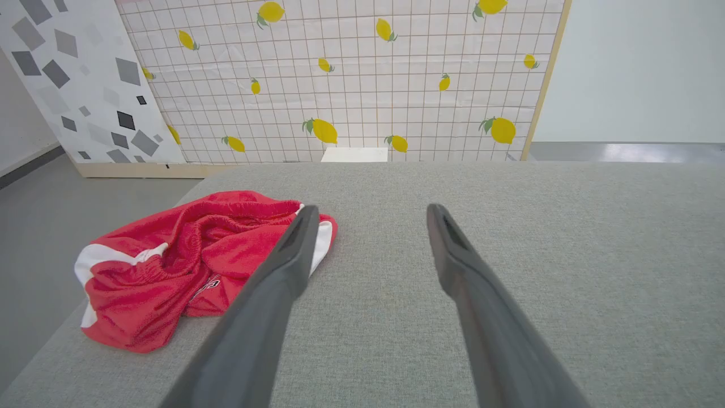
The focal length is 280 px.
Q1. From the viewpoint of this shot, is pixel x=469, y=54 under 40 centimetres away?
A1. no

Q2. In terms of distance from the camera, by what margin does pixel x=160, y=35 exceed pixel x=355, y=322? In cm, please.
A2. approx. 58 centimetres

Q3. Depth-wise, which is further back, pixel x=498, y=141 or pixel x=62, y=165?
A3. pixel x=62, y=165

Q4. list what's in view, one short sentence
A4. A crumpled red and white garment on a grey surface, two gripper fingers, a panel with a grid and lemon pattern, and a white panel with grey and black squares.

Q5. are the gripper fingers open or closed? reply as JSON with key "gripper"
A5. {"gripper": "open"}

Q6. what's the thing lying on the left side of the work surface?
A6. red and white garment

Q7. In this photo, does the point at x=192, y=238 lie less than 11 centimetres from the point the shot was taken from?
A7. no

